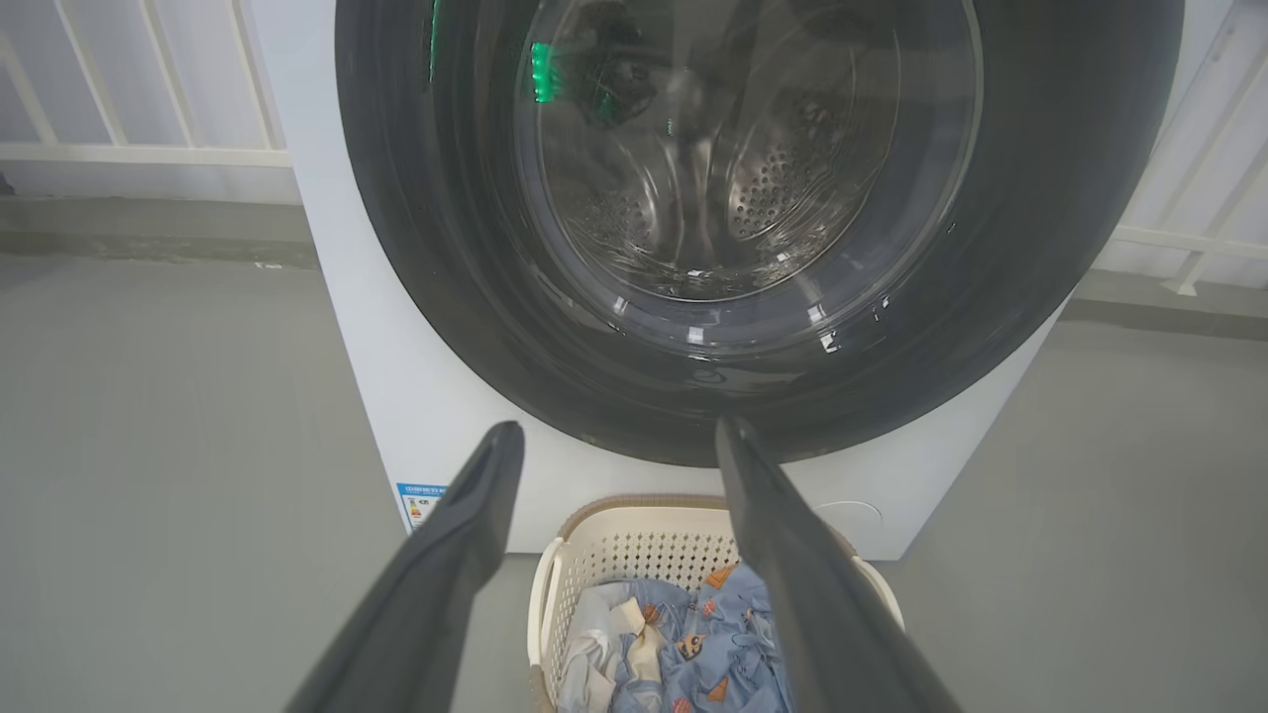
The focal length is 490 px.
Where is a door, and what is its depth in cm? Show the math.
Position in the image: (446, 249)
Edge pixels: (376, 233), (1109, 233)
Size in the image = 1109 − 376 = 733 px
True size ≈ 45.8 cm
Depth = focal length × true size ÷ size in the image = 490 × 45.8 ÷ 733 = 30.6 cm
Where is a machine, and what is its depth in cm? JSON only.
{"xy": [436, 396], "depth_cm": 42.2}
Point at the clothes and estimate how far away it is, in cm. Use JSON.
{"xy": [713, 635], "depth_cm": 44.1}
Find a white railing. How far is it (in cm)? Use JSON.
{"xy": [150, 152], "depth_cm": 100.9}
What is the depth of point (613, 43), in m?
0.302
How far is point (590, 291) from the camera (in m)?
0.385
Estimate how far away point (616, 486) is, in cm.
49.2
